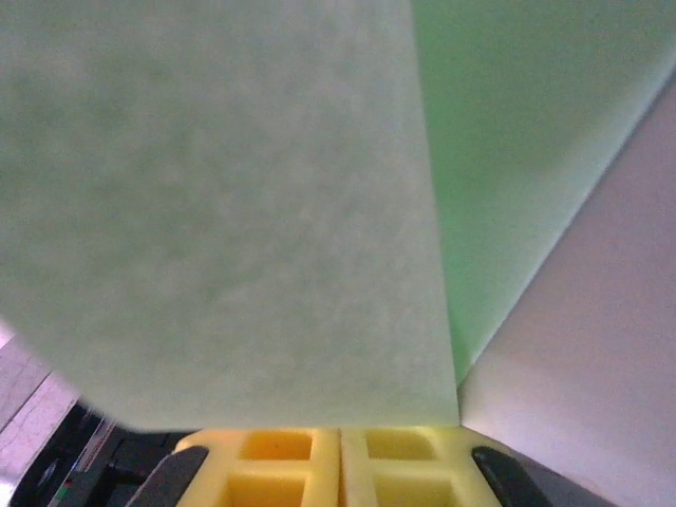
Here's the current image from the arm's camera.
**in the picture how much farther away the surface at [124, 470] is than the surface at [433, 400]**
71 millimeters

**in the picture how much farther away the surface at [27, 412] is than the surface at [242, 289]**
44 millimeters

**depth from camera for the surface at [86, 277]**
47 millimeters

**Would the surface at [376, 410] be more than 50 millimeters from the camera in this shot? (yes/no)**
yes

**does the surface at [442, 202] sit further than 90 millimeters away from the lens
(yes/no)**
no

**Please determine how far apart the surface at [433, 400] and the surface at [27, 412] are.**
92 millimeters

